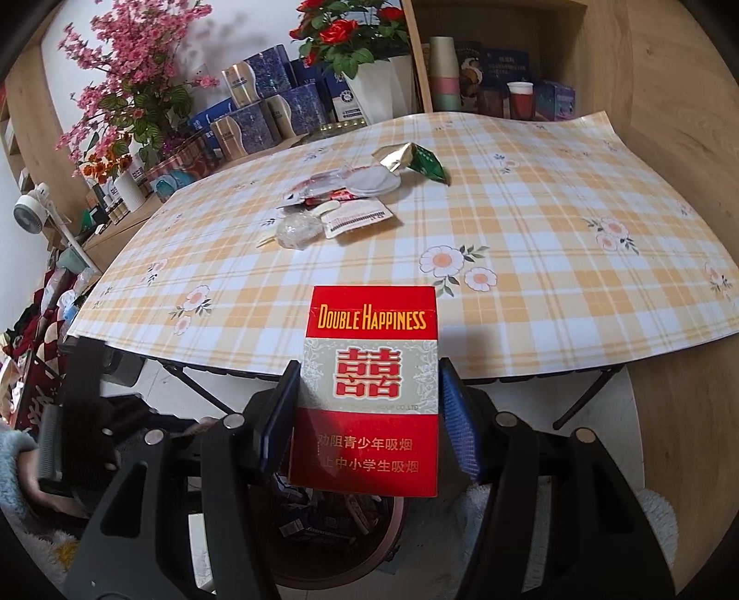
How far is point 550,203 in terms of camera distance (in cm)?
26.6

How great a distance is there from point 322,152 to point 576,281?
0.506 metres

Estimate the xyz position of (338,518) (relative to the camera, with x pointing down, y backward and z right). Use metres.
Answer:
(0.345, -0.339, -0.049)

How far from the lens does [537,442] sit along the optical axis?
2.44 inches

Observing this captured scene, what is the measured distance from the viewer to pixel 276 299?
0.832 feet

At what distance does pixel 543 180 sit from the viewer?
301 millimetres

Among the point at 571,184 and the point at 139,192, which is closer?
the point at 571,184

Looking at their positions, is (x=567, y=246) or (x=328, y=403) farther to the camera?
(x=567, y=246)

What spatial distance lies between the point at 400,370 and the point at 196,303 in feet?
0.892

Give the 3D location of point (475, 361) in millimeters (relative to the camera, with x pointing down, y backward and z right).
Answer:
(43, -173, 69)

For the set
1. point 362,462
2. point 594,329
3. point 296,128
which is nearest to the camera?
point 362,462

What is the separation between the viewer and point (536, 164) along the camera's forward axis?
33.5 centimetres

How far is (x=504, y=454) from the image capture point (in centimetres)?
6.3

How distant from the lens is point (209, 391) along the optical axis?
2.579 ft

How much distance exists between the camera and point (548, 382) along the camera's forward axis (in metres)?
0.585

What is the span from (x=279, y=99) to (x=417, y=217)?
75.1 centimetres

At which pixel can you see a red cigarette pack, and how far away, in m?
[369,387], 0.104 m

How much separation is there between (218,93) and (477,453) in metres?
1.304

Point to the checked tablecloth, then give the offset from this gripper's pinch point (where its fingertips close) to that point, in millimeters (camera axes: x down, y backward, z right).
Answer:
(530, 221), offset (-113, -123, 164)
